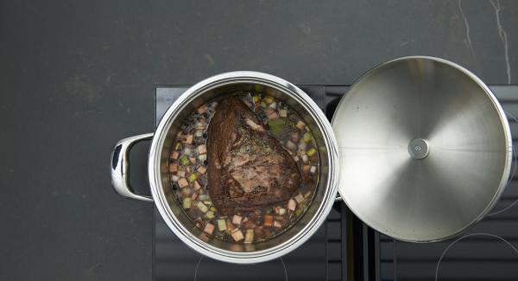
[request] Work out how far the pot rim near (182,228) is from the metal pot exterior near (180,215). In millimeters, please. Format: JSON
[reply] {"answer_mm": 44}
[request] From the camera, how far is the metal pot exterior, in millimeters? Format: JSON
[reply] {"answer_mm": 645}
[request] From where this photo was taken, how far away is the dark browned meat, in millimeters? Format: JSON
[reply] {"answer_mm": 666}
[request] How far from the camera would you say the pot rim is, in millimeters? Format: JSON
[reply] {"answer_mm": 603}
